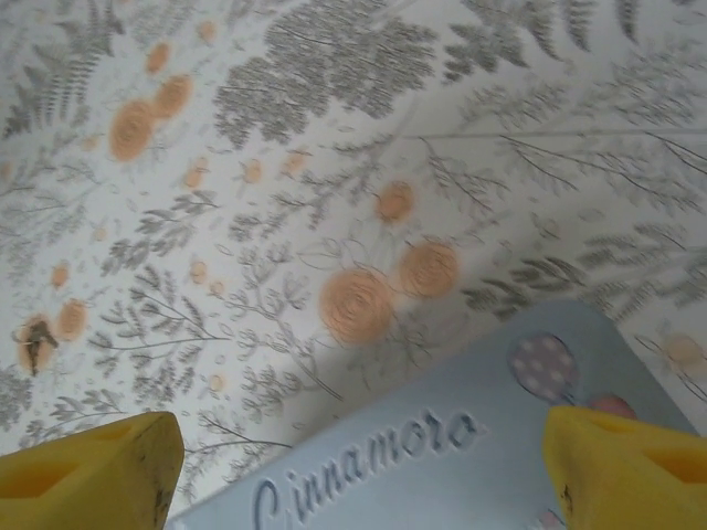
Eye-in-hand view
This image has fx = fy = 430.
closer one (the pale blue tin near (442, 435), the key near (37, 342)) = the pale blue tin
pixel (301, 257) depth (from camera) = 0.236 m
the pale blue tin near (442, 435) ↔ pixel (618, 490) distance = 0.055 m
further back: pixel (626, 416) or pixel (443, 195) = pixel (443, 195)
distance from camera to pixel (600, 34) = 0.190 m
camera range to pixel (618, 490) = 0.069 m
